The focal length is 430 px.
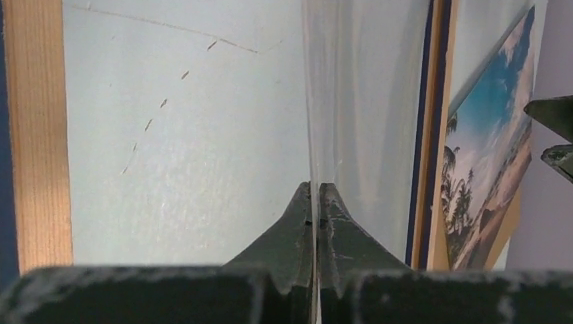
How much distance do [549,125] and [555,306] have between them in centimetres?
42.2

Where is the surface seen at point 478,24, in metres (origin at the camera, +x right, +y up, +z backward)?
(0.219, 0.157, -0.466)

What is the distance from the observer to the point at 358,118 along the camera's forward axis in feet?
0.98

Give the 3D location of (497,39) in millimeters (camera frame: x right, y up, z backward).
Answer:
(274, 159, -528)

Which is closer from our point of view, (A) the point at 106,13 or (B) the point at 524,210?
(A) the point at 106,13

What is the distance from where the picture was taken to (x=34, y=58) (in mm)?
137

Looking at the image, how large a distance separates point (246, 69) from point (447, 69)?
23.7 cm

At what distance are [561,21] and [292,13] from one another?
77.9 cm

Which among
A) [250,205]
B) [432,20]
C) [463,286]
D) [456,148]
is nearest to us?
[463,286]

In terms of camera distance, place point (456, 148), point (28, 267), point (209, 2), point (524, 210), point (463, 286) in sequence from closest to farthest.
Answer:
point (463, 286)
point (28, 267)
point (209, 2)
point (456, 148)
point (524, 210)

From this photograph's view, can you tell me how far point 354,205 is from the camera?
31.5 cm

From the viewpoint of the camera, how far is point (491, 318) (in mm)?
31

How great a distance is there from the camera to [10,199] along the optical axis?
13.9 centimetres

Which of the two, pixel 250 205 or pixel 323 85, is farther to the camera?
pixel 323 85

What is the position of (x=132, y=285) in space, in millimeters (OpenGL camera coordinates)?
(-12, -10, -35)

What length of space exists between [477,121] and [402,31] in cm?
23.8

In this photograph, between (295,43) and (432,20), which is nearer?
(295,43)

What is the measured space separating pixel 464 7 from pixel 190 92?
35.0 centimetres

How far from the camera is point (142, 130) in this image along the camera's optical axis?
0.572 ft

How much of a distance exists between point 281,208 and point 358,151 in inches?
3.40

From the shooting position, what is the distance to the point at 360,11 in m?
0.28

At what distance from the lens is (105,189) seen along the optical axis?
16.7 centimetres

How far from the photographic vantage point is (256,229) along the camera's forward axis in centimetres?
23.5
